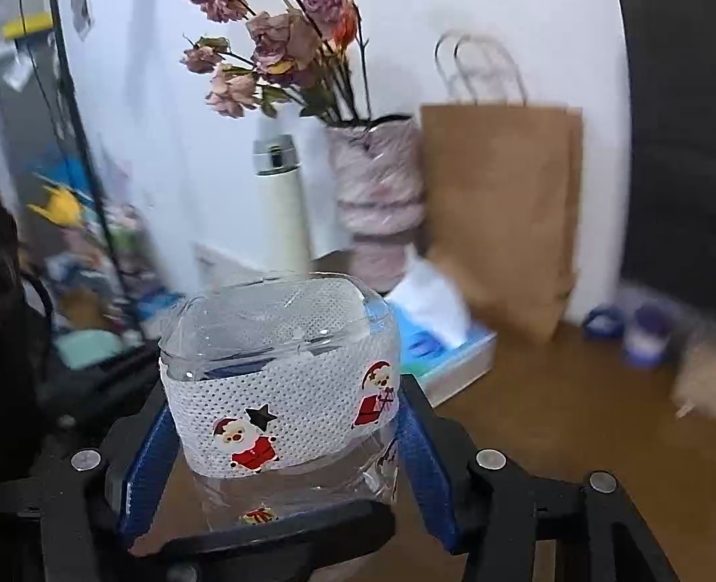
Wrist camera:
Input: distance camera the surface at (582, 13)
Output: 314 millimetres or so.
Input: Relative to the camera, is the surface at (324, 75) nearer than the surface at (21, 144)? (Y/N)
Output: Y
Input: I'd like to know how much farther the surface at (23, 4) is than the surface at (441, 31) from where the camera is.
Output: 1250 millimetres behind.
